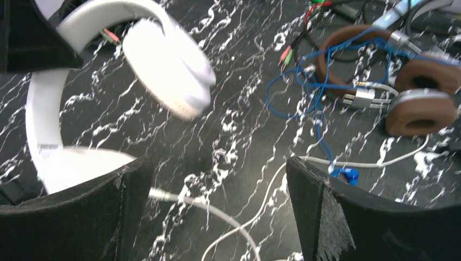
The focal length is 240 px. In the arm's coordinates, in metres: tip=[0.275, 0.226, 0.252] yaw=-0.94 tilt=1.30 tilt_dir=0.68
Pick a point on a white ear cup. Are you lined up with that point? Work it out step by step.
White ear cup: at (180, 89)
Going straight down, the gripper lands at: (250, 205)
Error right in the picture ≈ -0.032 m
Error up in the picture ≈ 0.061 m
Picture right, in the arm's axes = (cos(yaw), sin(yaw)) = (cos(-0.94), sin(-0.94)) = (0.590, -0.808)
Picture up, in the arm's axes = (-sin(yaw), cos(yaw)) = (0.808, 0.590)
Move = error right · picture right + error up · picture up = -0.032 · (0.590, -0.808) + 0.061 · (0.808, 0.590) = (0.030, 0.062) m
Goal = tip + move = (0.275, 0.226) + (0.030, 0.062) = (0.305, 0.288) m
Distance to move = √(0.030² + 0.062²) = 0.069 m
Lined up (within 0.02 m)? 0.069 ≥ 0.02, so no
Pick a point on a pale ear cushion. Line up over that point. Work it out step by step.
Pale ear cushion: at (75, 165)
Going straight down, the gripper lands at: (250, 205)
Error right in the picture ≈ -0.136 m
Error up in the picture ≈ 0.014 m
Picture right, in the arm's axes = (cos(yaw), sin(yaw)) = (cos(-0.94), sin(-0.94)) = (0.590, -0.808)
Picture up, in the arm's axes = (-sin(yaw), cos(yaw)) = (0.808, 0.590)
Move = error right · picture right + error up · picture up = -0.136 · (0.590, -0.808) + 0.014 · (0.808, 0.590) = (-0.069, 0.118) m
Goal = tip + move = (0.275, 0.226) + (-0.069, 0.118) = (0.206, 0.344) m
Distance to move = √((-0.069)² + 0.118²) = 0.137 m
Already lined up (within 0.02 m)? 0.137 ≥ 0.02, so no
